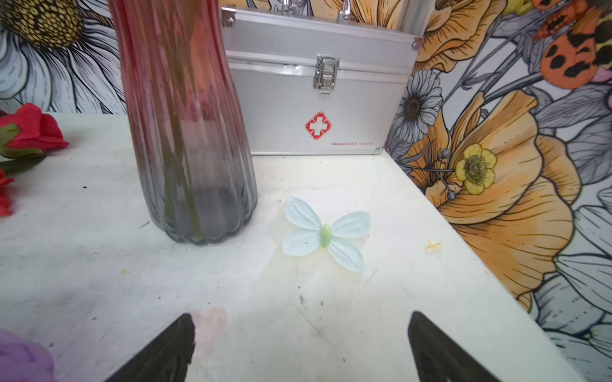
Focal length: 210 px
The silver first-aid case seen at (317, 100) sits 0.273 m from the gripper's fingertips.
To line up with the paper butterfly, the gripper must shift right.
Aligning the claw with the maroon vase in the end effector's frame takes 0.081 m to the left and 0.059 m up.
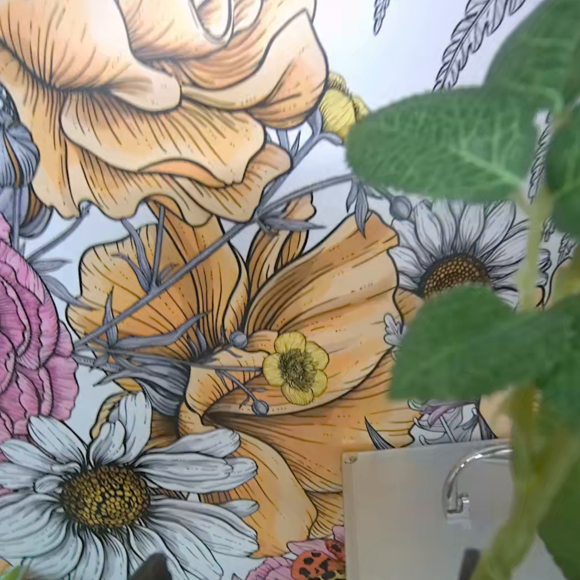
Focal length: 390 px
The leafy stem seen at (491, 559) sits 0.040 m from the gripper's fingertips.
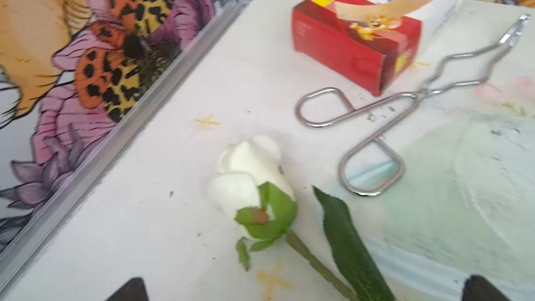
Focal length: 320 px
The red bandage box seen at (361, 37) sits 0.203 m from the gripper's fingertips.
